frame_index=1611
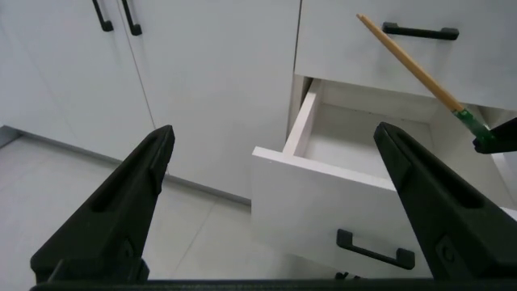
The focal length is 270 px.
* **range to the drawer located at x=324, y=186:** 13.3 inches
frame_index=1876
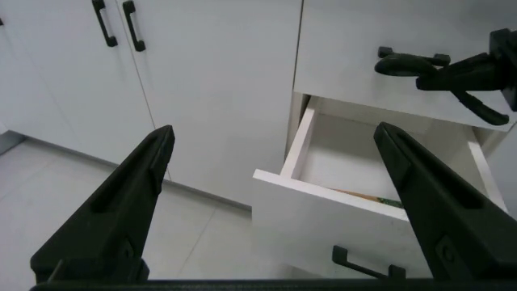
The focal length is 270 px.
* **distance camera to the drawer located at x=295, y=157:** 17.6 inches
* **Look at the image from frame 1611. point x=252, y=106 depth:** 22.8 inches
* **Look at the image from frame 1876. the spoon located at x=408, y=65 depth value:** 12.0 inches
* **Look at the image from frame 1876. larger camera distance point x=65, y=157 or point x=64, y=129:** point x=65, y=157
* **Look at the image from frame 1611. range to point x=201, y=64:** 21.9 inches
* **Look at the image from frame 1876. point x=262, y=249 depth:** 18.5 inches
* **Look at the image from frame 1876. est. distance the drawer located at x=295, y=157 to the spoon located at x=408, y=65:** 8.4 inches
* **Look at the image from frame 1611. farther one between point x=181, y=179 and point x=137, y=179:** point x=181, y=179
